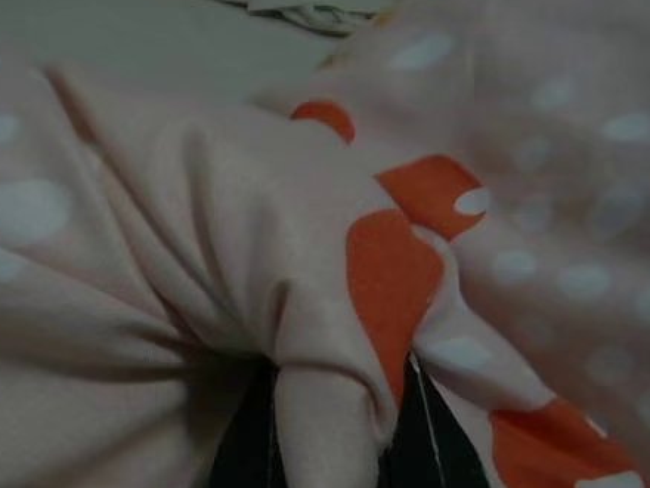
**Question:** Please tell me the depth of the spot at pixel (374, 274) as seen from the camera.
A) 8 cm
B) 13 cm
**Answer:** A)

**Question:** Tell me how far it is between the spot at pixel (296, 482) and the spot at pixel (61, 295).
A) 2 cm
B) 1 cm
C) 4 cm
**Answer:** C)

**Question:** Find the distance between the spot at pixel (123, 101) and the camera.
A) 7 cm
B) 11 cm
C) 17 cm
**Answer:** B)

**Question:** I'd like the distance from the camera to the spot at pixel (135, 184).
A) 20 cm
B) 10 cm
C) 42 cm
D) 88 cm
**Answer:** B)

**Question:** Distance of the spot at pixel (296, 482) from the lens?
A) 11 cm
B) 7 cm
**Answer:** B)

**Question:** Is the spot at pixel (223, 274) in excess of 20 cm from the lens?
A) Yes
B) No
**Answer:** B)

**Question:** Say the depth of the spot at pixel (61, 295).
A) 8 cm
B) 4 cm
C) 17 cm
**Answer:** A)

**Question:** How far away from the viewer does the spot at pixel (337, 222) sit?
A) 9 cm
B) 17 cm
C) 63 cm
D) 33 cm
**Answer:** A)

